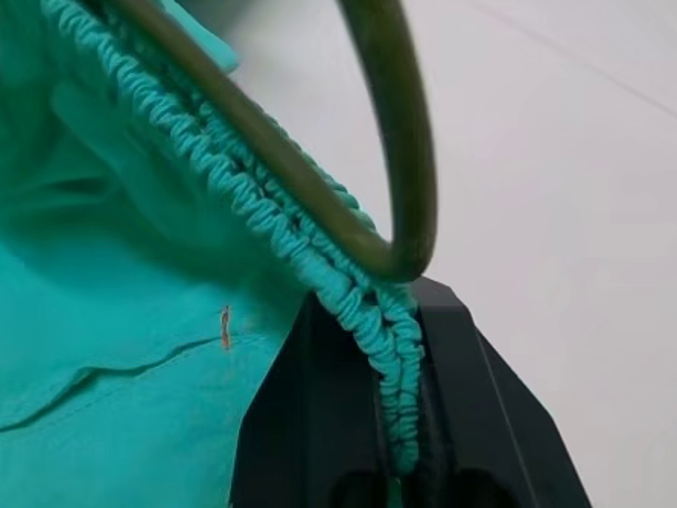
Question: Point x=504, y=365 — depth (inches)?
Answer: Around 2.8 inches.

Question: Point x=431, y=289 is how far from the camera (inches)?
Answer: I'd say 3.0 inches.

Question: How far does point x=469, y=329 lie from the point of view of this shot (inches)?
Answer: Close to 2.8 inches.

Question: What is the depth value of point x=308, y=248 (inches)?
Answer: Around 2.7 inches.

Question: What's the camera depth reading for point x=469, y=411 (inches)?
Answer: It's 2.5 inches away.

